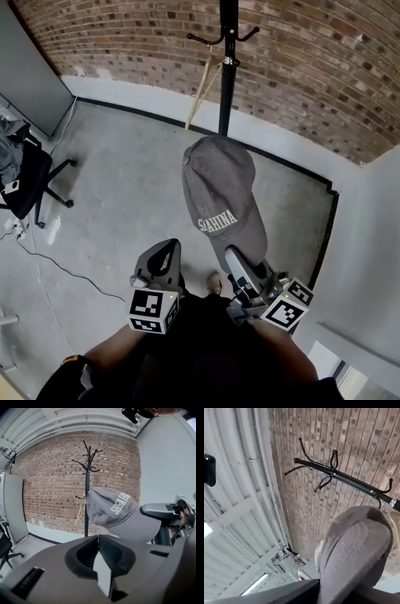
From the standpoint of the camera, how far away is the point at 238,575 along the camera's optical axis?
2802mm

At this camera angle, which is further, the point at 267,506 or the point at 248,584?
the point at 248,584

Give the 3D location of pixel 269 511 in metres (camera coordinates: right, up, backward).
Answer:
(-0.662, -0.106, -2.318)

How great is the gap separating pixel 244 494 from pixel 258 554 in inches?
76.23

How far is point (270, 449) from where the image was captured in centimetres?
158.7

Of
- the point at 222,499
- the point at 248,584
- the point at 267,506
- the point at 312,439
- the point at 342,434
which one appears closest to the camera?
the point at 342,434

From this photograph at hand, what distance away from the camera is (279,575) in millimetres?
3941

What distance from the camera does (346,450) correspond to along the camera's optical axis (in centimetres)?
82.1

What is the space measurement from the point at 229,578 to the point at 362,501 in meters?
3.666

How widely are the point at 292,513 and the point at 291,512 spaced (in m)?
0.042

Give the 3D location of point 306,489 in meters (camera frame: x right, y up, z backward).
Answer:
(0.059, 0.207, -1.465)

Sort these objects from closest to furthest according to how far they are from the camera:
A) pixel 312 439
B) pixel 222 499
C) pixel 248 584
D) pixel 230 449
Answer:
pixel 312 439 < pixel 230 449 < pixel 222 499 < pixel 248 584

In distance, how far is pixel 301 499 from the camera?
1.677 metres

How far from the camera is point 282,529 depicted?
2.801 meters

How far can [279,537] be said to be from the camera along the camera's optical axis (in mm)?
3071

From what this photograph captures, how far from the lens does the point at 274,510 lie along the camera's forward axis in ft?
7.695

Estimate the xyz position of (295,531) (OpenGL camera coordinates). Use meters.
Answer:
(-0.153, -0.568, -2.558)

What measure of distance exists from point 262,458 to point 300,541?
6.608 ft

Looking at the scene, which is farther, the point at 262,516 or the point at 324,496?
the point at 262,516

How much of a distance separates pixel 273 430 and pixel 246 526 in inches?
75.82

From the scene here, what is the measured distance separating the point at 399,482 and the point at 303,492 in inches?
45.10

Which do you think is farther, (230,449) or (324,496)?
(230,449)

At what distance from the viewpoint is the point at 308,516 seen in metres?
1.794
